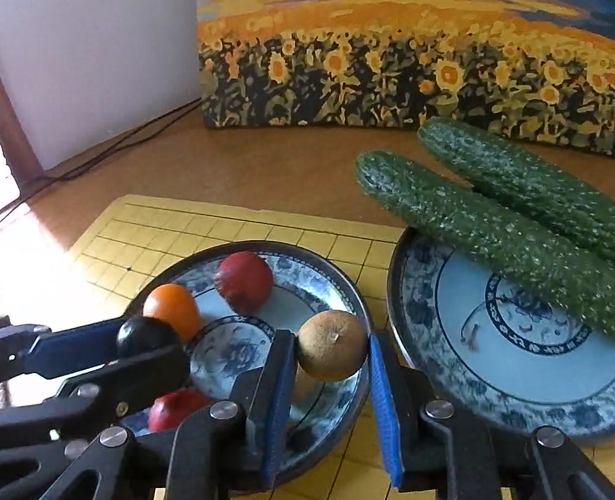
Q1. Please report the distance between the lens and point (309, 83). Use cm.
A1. Roughly 34.4 cm.

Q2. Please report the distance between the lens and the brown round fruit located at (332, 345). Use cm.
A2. Roughly 11.1 cm.

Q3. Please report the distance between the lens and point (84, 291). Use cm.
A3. Roughly 24.5 cm.

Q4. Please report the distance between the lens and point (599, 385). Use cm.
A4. Roughly 12.7 cm.

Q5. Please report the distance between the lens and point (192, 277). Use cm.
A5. Roughly 22.2 cm.

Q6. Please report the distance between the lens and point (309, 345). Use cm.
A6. Roughly 11.4 cm.

